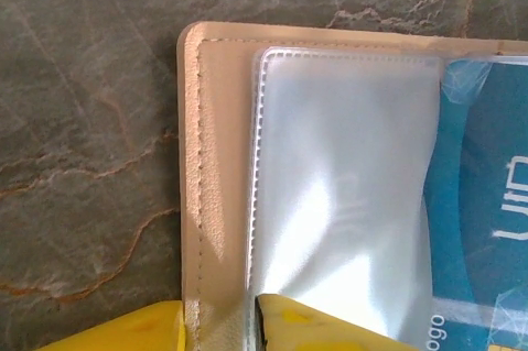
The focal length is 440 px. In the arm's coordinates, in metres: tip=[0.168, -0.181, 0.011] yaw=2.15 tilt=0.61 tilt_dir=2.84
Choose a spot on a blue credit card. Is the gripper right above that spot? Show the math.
Blue credit card: at (503, 173)
Where the gripper would land: (225, 318)
Gap right in the picture ≈ 0.065 m
Gap up in the picture ≈ 0.029 m
Picture right, in the arm's axes = (cos(yaw), sin(yaw)) = (cos(2.15), sin(2.15)) = (-0.547, 0.837)
Picture up, in the arm's axes = (-sin(yaw), cos(yaw)) = (-0.837, -0.547)
Move = gap right · picture right + gap up · picture up = 0.065 · (-0.547, 0.837) + 0.029 · (-0.837, -0.547) = (-0.060, 0.039) m
New position = tip + move = (0.168, -0.181) + (-0.060, 0.039) = (0.108, -0.142) m
Distance to move = √((-0.060)² + 0.039²) = 0.072 m
Lined up (within 0.02 m)? 0.072 ≥ 0.02, so no
